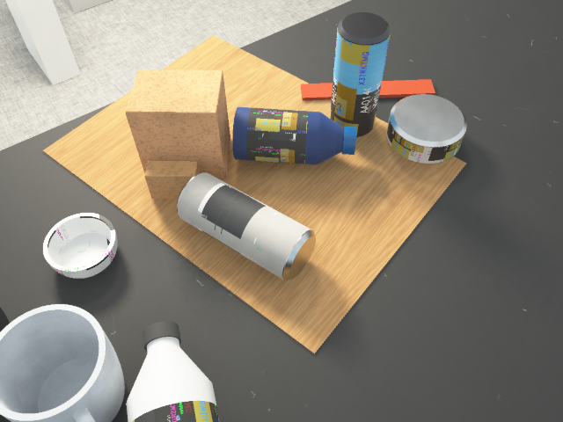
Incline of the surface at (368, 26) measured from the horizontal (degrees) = 0
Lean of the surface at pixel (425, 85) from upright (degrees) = 90
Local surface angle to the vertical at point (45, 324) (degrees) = 1
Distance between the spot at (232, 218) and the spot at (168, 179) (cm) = 10
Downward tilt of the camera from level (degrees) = 53
